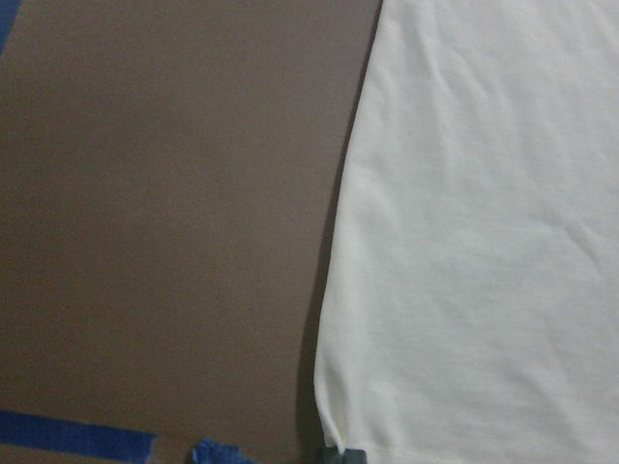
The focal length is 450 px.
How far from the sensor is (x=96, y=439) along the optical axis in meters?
0.151

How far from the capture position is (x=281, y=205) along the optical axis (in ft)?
0.576

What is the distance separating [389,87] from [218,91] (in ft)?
0.236

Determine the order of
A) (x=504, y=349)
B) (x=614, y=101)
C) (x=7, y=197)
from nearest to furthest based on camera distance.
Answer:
(x=7, y=197) < (x=504, y=349) < (x=614, y=101)

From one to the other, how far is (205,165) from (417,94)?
0.095m

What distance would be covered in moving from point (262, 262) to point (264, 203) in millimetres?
23

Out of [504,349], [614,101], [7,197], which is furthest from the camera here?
[614,101]

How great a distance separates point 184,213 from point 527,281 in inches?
5.59

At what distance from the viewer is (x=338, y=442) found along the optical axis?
0.163 meters

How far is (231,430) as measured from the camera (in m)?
0.159

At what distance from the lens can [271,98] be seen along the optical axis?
0.183m

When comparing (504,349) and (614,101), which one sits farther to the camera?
(614,101)

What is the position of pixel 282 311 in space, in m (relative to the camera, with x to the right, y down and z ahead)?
(-0.010, 0.029, 0.169)

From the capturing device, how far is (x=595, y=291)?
192 millimetres

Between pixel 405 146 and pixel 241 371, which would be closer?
pixel 241 371

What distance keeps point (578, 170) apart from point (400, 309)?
0.347 feet

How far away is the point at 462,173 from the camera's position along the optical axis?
7.53 inches

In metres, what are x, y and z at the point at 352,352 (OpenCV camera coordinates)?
(0.016, 0.044, 0.170)

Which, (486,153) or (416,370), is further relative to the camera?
(486,153)

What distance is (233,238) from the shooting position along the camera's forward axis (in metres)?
0.170

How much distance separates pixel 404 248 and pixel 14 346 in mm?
145

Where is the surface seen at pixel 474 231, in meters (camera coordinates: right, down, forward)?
(0.068, -0.001, 0.187)

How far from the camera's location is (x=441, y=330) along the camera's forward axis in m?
0.178
